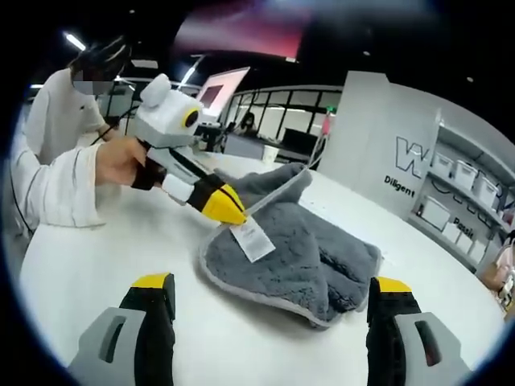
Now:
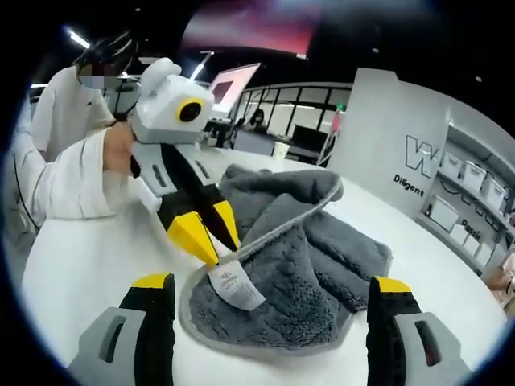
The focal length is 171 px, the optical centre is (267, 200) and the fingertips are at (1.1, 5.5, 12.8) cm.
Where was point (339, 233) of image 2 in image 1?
[326, 235]
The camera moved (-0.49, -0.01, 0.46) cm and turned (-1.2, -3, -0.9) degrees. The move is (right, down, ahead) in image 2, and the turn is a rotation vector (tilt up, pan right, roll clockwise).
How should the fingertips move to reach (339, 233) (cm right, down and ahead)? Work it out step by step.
Same point in image 1: (326, 235)
Lens distortion: small
Corrected for the turn = (326, 235) rotated by (1.2, 3, 0.9) degrees = (335, 233)
Disparity in x = 335 - 339 = -4 px, too small to triangulate
Depth: about 24.1 cm
Right of the camera: about 11.0 cm
Down from the camera: about 5.1 cm
Offset = (right, down, depth) - fingertips = (11.0, 5.1, 24.1) - (1.1, 5.5, 12.8) = (9.9, -0.4, 11.3) cm
Between the fingers? no
